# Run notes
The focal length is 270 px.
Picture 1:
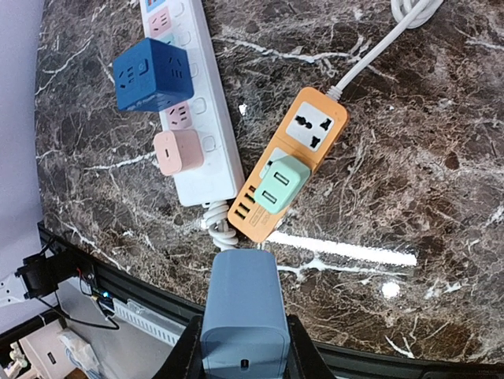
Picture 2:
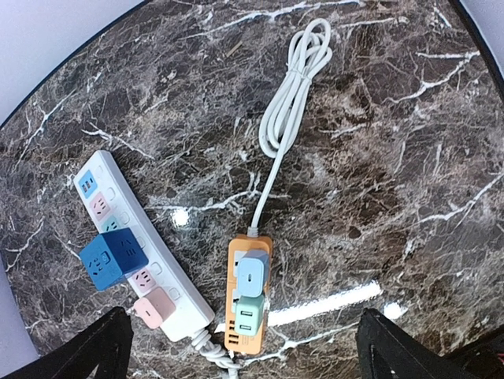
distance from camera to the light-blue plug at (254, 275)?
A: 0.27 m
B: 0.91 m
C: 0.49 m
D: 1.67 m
A: 0.27 m

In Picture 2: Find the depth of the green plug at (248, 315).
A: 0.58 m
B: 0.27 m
B: 0.27 m

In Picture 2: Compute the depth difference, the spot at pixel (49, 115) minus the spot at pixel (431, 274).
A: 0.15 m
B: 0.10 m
A: 0.15 m

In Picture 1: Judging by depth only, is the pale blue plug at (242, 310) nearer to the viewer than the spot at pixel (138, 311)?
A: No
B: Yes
B: Yes

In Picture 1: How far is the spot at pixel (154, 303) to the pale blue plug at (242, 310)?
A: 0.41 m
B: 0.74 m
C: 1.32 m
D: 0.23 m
A: 0.41 m

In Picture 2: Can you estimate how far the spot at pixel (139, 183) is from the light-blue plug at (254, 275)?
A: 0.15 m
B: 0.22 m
B: 0.22 m

